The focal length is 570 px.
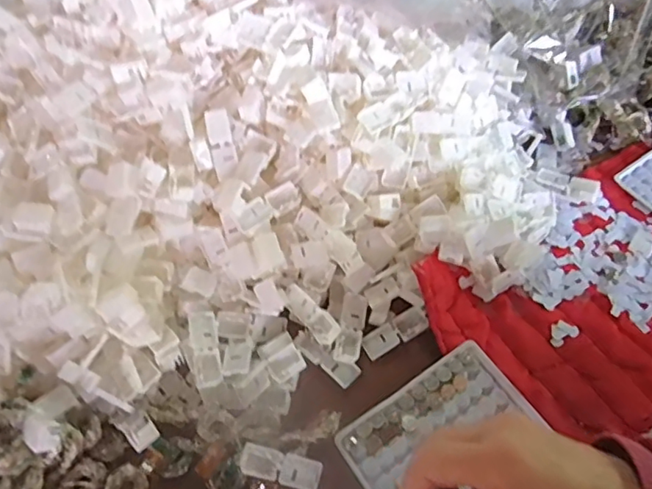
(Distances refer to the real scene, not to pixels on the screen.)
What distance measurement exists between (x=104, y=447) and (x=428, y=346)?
0.247 metres

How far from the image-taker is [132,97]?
1.496 ft

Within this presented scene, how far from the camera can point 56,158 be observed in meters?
0.454

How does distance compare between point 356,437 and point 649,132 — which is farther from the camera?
point 649,132

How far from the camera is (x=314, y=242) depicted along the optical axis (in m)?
0.457

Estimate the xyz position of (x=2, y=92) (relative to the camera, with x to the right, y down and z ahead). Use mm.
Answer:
(-262, -124, 494)

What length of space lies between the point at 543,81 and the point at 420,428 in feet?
1.147

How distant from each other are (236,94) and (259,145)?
46 mm

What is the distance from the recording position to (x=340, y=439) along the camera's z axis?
412 mm

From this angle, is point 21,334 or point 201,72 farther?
point 201,72

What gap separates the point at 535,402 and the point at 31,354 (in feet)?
1.208

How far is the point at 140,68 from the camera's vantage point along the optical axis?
1.488 ft

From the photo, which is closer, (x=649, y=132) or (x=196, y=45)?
(x=196, y=45)

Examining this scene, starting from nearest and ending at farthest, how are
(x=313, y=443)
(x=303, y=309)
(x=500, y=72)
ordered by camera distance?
(x=313, y=443) → (x=303, y=309) → (x=500, y=72)

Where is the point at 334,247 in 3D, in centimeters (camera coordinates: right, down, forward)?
(0.7, 0.2, 45.5)

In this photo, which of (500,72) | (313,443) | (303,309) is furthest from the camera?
(500,72)

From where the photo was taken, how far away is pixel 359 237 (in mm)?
472

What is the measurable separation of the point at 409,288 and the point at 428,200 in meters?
0.074

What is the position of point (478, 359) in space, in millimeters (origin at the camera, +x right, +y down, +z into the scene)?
(118, 88, 434)

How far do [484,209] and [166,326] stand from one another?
0.266 meters

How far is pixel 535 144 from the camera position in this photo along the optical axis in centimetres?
55.4

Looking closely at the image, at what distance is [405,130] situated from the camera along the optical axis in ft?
1.534

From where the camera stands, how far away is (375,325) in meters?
0.462
